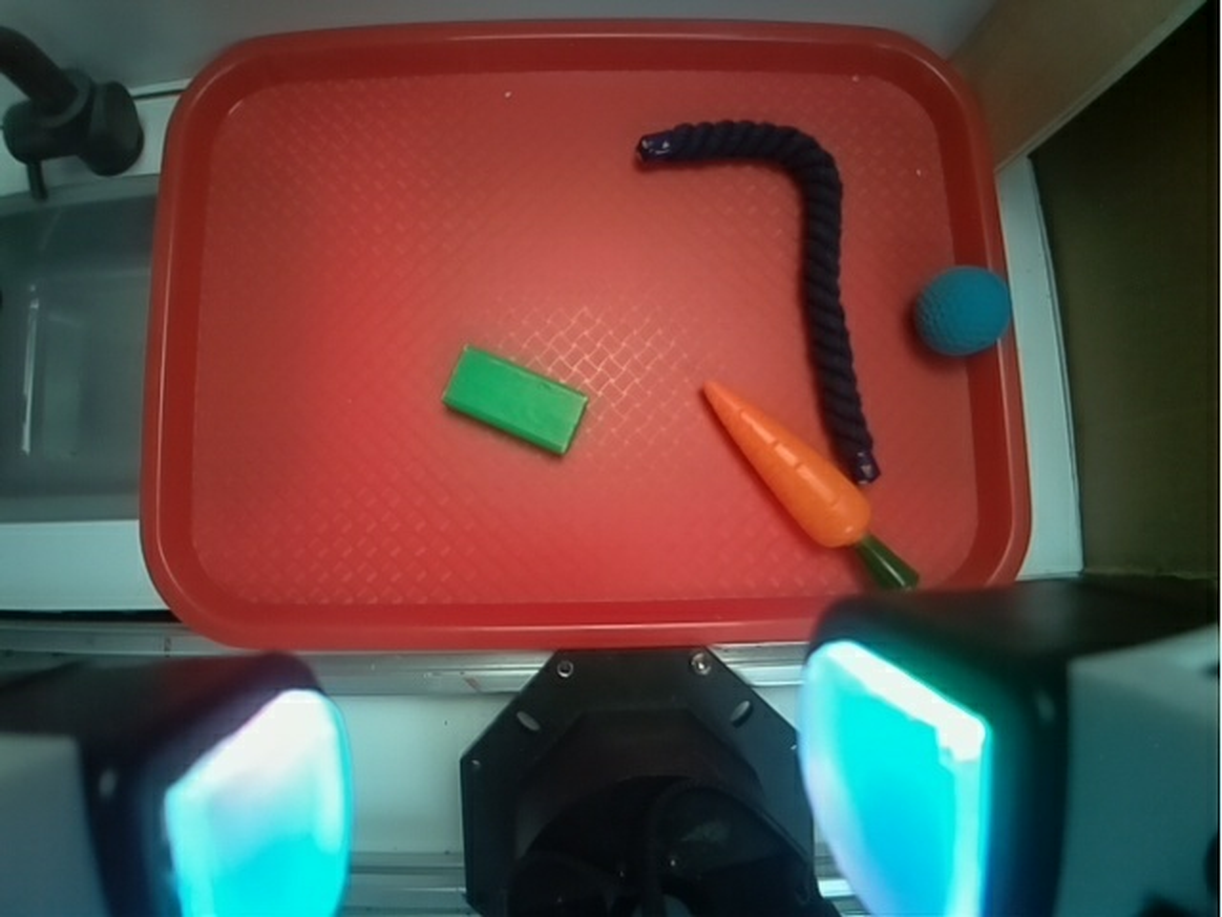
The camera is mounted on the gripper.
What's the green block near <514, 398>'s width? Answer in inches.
Probably around 1.2 in.
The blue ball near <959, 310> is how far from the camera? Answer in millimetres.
Estimated at 280 mm.
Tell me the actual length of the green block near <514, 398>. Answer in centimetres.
Somewhere around 6.1 cm.
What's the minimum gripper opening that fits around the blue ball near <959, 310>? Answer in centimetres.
Best guess: 4.2 cm.
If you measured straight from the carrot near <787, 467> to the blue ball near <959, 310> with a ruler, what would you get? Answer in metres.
It's about 0.107 m.
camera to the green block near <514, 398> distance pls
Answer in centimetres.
28.6 cm from the camera.
